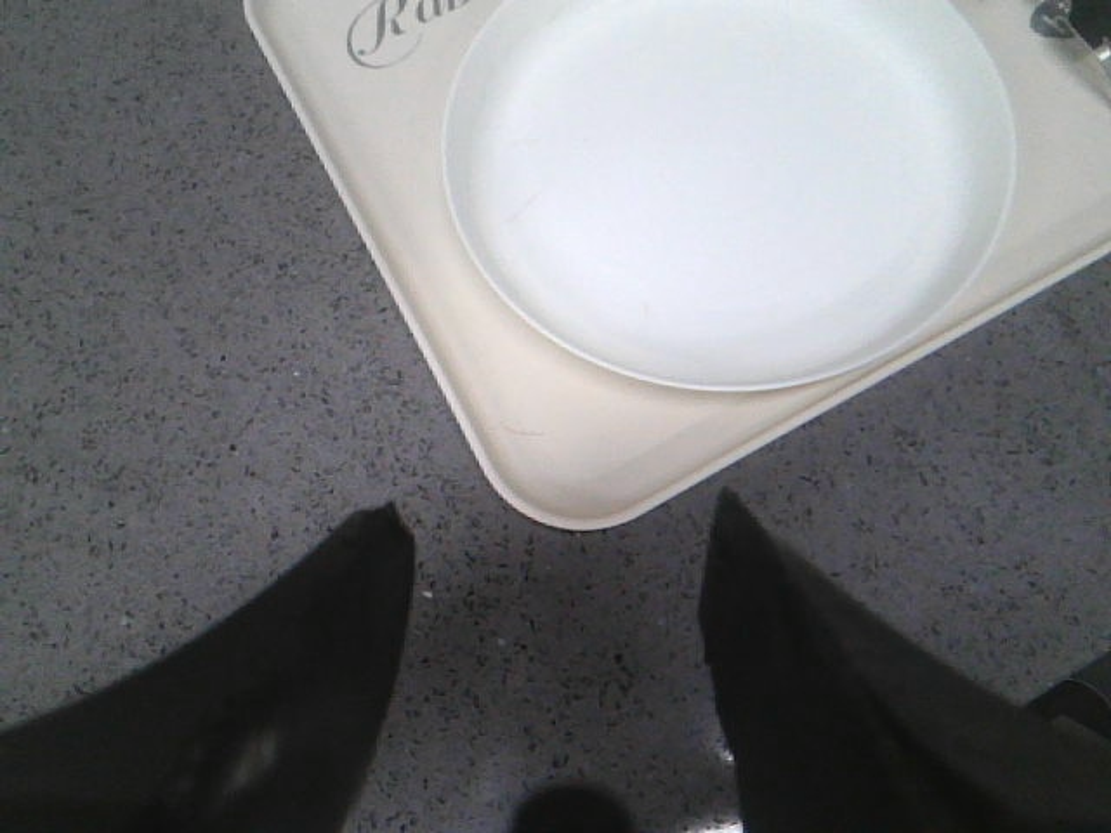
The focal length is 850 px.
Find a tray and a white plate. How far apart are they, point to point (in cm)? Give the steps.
Tray: pixel (580, 443), depth ≈ 26.8 cm
White plate: pixel (726, 195), depth ≈ 29.4 cm
Offset in the image plane ≈ 9.8 cm
Depth offset = 29.4 - 26.8 = 2.6 cm
Straight-line distance = √(offset in the image plane² + depth offset²) = √(9.8² + 2.6²) = 10.1 cm
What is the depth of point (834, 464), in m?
0.26
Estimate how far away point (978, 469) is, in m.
0.26
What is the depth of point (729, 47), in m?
0.32
